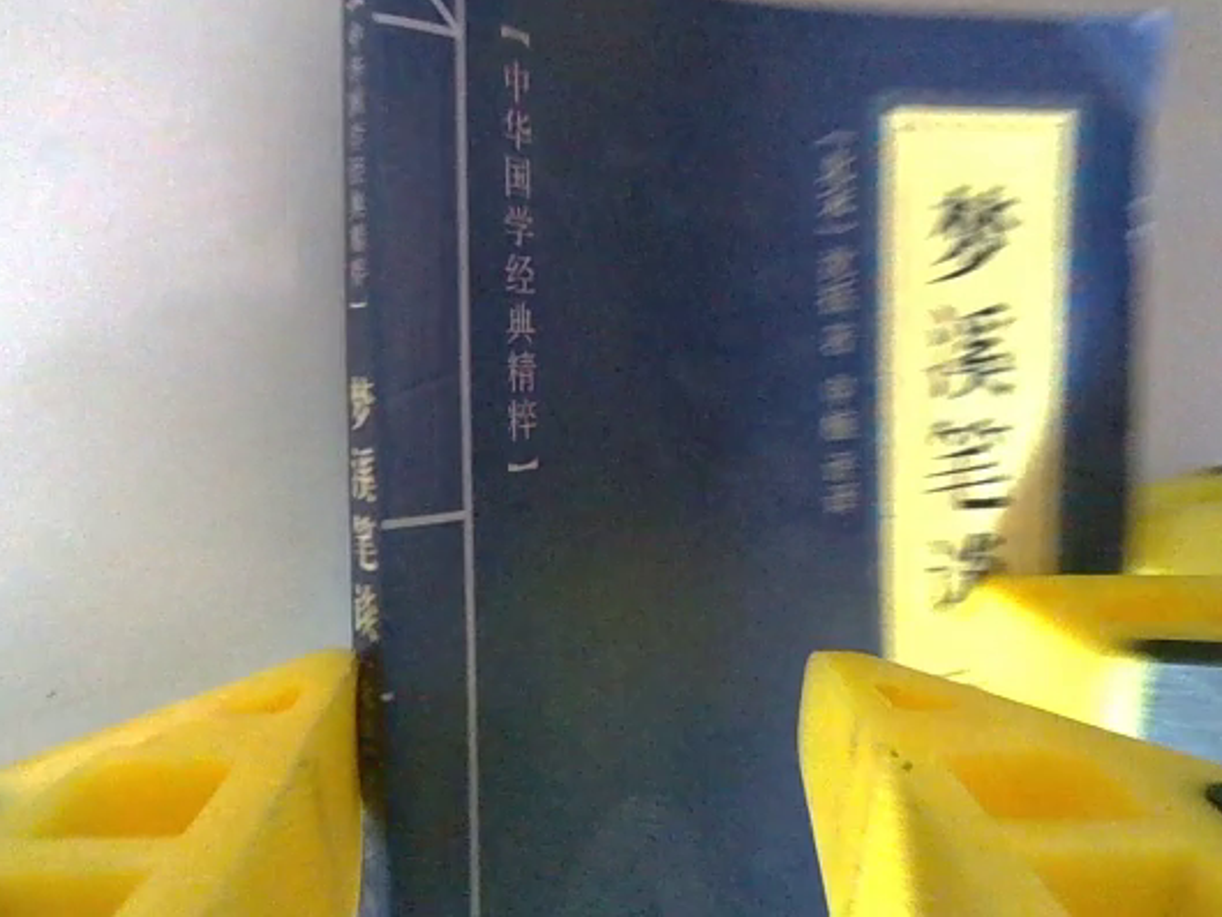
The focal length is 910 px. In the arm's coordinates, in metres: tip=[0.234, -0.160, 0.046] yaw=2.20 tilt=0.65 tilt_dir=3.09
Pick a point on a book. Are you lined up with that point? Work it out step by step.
Book: at (652, 389)
Where the gripper would land if lowered straight down: (553, 668)
Error right in the picture ≈ 0.018 m
Error up in the picture ≈ 0.031 m
Picture right, in the arm's axes = (cos(yaw), sin(yaw)) = (cos(2.20), sin(2.20)) = (-0.589, 0.808)
Picture up, in the arm's axes = (-sin(yaw), cos(yaw)) = (-0.808, -0.589)
Move = error right * picture right + error up * picture up = 0.018 * (-0.589, 0.808) + 0.031 * (-0.808, -0.589) = (-0.036, -0.004) m
Goal = tip + move = (0.234, -0.160) + (-0.036, -0.004) = (0.198, -0.164) m
Length of the move = sqrt((-0.036)^2 + (-0.004)^2) = 0.036 m
Lined up (within 0.02 m)? 0.036 >= 0.02, so no
